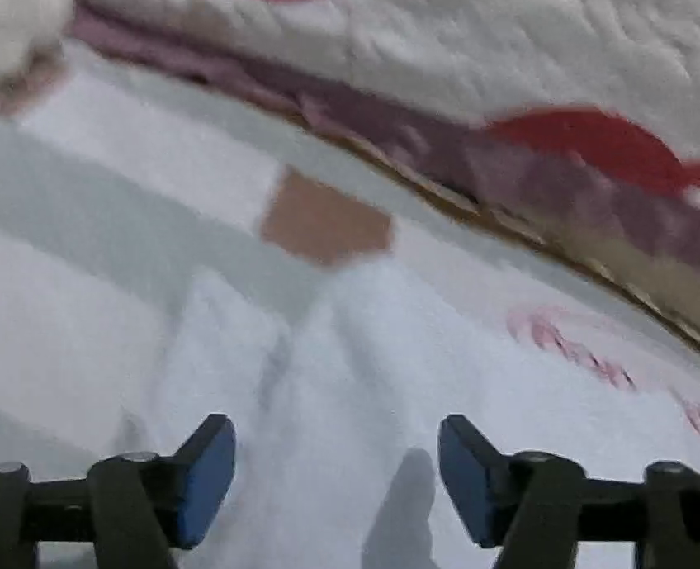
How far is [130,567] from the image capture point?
0.07m

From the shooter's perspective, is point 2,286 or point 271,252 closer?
point 2,286

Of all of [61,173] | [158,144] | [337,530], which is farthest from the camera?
[158,144]

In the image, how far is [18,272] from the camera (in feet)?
0.72

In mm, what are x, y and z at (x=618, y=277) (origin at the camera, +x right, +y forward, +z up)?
(195, 418, 5)

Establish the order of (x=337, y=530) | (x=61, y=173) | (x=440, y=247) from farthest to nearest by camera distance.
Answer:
(x=440, y=247) > (x=61, y=173) > (x=337, y=530)

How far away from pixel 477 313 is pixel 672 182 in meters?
0.17

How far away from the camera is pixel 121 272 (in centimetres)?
24.4

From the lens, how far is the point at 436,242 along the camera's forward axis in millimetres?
352

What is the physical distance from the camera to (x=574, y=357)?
1.112 ft

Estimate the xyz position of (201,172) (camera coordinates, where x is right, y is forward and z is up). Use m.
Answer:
(-0.075, 0.304, 0.057)

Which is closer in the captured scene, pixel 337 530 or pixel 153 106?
pixel 337 530

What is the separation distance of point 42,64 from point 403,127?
223 mm

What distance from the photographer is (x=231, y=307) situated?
25.8 centimetres

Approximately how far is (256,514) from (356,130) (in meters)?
0.26

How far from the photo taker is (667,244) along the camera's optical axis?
15.23 inches

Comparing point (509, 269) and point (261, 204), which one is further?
point (509, 269)

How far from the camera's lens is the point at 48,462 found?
181 mm

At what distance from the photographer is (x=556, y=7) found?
308mm

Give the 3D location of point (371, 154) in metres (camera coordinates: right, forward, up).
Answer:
(0.013, 0.383, 0.082)

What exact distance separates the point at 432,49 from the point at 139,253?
20.5 centimetres

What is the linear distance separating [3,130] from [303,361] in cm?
18.5
